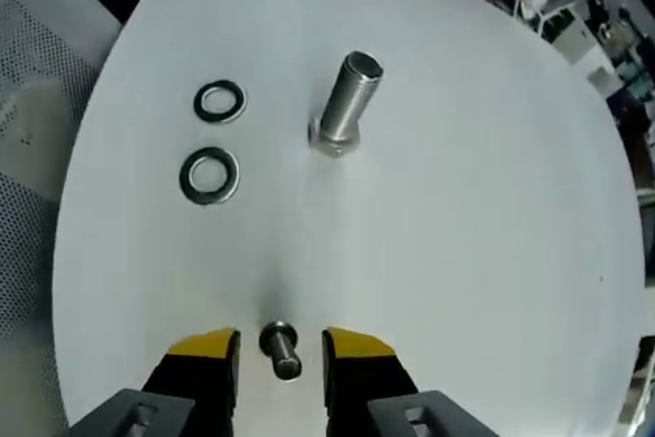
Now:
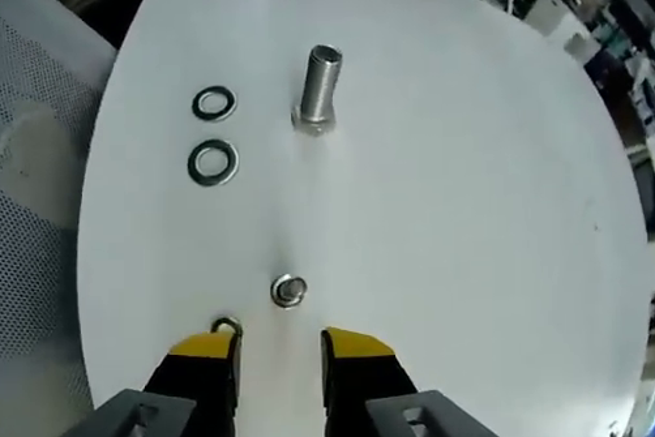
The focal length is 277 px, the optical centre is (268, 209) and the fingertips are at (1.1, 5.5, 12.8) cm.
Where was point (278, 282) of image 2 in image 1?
[275, 307]
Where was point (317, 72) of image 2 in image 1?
[349, 85]
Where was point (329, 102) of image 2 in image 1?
[355, 120]
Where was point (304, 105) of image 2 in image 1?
[326, 119]
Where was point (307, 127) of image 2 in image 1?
[325, 146]
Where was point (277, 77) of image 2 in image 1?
[297, 79]
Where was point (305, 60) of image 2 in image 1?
[336, 67]
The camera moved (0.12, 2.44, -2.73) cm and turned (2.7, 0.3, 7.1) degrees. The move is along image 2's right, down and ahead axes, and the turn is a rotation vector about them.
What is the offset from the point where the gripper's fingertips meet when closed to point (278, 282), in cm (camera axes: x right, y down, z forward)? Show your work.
Match in image 1: (275, 307)
Lens distortion: too large to triangulate
Depth ≈ 16.6 cm
Right of the camera = (x - centre x) * depth / focal length = (278 - 268) * 16.6 / 277 = 0.6 cm
Down from the camera = (y - centre y) * depth / focal length = (282 - 209) * 16.6 / 277 = 4.4 cm
Offset = (right, down, depth) - fingertips = (0.6, 4.4, 16.6) - (1.1, 5.5, 12.8) = (-0.5, -1.1, 3.8) cm
Between the fingers? no
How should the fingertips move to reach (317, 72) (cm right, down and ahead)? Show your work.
Match in image 1: (349, 85)
Lens distortion: too large to triangulate
Depth ≈ 14.5 cm
Right of the camera ≈ 2.9 cm
Down from the camera ≈ -8.0 cm
Offset = (right, down, depth) - fingertips = (2.9, -8.0, 14.5) - (1.1, 5.5, 12.8) = (1.8, -13.5, 1.7) cm
Between the fingers? no
